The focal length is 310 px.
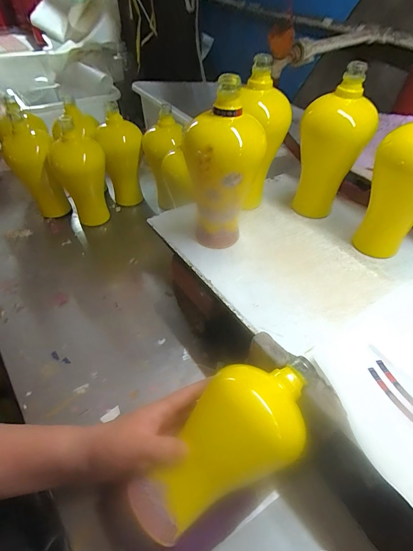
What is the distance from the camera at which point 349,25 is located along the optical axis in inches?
31.29

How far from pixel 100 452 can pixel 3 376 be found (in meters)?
0.831

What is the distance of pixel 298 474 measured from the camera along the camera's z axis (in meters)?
0.353

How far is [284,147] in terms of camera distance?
67.6 centimetres

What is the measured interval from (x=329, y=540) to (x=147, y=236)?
2.154 feet

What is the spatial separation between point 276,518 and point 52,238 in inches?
26.61

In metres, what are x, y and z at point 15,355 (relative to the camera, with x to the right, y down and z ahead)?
(-0.309, 0.135, 0.488)

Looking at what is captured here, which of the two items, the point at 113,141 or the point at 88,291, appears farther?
the point at 113,141

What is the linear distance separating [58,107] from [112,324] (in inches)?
23.46

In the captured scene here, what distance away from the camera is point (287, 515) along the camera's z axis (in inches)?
13.10

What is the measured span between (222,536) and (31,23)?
1.466 meters

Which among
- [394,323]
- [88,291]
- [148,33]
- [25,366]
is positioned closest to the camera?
[394,323]

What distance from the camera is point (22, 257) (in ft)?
2.166

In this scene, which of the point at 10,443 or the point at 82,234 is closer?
the point at 10,443

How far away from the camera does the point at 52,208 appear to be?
0.805 m

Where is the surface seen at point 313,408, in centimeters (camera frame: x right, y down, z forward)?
(10.4, 13.3, 29.2)

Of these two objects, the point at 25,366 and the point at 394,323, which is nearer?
the point at 394,323

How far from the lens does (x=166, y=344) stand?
52.0cm

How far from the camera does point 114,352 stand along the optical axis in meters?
0.503

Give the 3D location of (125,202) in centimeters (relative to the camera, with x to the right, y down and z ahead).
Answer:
(-21.0, -17.5, 83.3)

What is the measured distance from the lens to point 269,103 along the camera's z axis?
499 millimetres

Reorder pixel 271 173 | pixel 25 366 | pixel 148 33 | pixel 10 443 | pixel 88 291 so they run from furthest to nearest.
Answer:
pixel 148 33 → pixel 271 173 → pixel 88 291 → pixel 25 366 → pixel 10 443

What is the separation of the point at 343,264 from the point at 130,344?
36.5 cm
